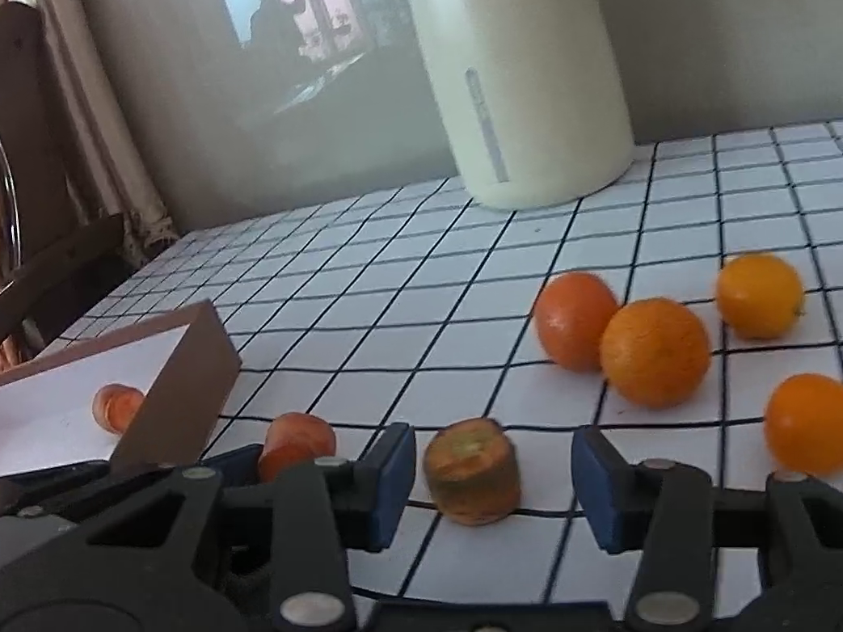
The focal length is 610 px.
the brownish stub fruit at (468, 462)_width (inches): 1.2
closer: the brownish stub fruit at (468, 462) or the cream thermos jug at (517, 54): brownish stub fruit
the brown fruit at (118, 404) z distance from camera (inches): 11.4
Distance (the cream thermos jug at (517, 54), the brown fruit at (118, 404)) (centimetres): 32.1
